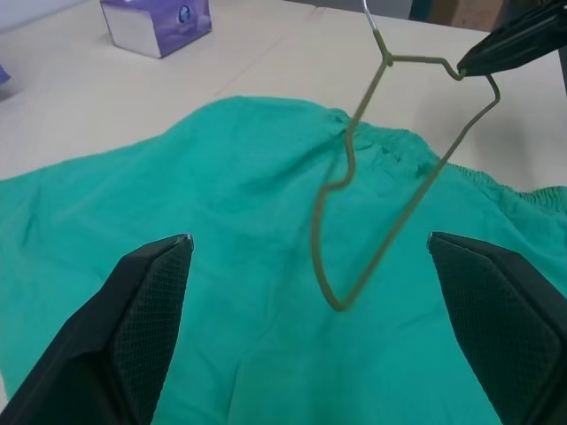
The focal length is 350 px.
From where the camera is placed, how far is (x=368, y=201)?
25.5cm

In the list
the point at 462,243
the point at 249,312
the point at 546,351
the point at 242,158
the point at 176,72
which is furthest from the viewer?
the point at 176,72

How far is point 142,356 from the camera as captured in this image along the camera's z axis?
0.067m

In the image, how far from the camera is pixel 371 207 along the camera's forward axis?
0.252m

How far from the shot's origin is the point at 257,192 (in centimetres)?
28.1

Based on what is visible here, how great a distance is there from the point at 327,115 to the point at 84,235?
225mm

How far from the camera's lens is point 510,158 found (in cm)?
32.0

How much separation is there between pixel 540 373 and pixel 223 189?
240 mm

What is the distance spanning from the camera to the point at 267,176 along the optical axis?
286 millimetres

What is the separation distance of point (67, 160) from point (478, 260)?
12.82 inches

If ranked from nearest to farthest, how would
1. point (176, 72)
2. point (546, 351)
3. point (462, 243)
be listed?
point (546, 351) < point (462, 243) < point (176, 72)

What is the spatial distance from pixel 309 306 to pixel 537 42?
0.770 ft

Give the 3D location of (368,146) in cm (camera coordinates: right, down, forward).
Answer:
(7.6, -6.2, 31.3)

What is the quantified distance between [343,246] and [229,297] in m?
0.082

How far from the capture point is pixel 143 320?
6.9 centimetres

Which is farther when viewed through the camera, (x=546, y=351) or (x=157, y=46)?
(x=157, y=46)

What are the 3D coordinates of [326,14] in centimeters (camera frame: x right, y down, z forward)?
(7.5, -34.8, 60.0)

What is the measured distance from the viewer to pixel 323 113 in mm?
326

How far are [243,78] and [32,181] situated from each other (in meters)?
0.259

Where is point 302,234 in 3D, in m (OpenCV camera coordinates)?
(0.014, 0.013, 0.245)

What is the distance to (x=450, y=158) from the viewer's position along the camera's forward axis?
321 mm

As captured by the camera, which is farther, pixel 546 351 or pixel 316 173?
pixel 316 173
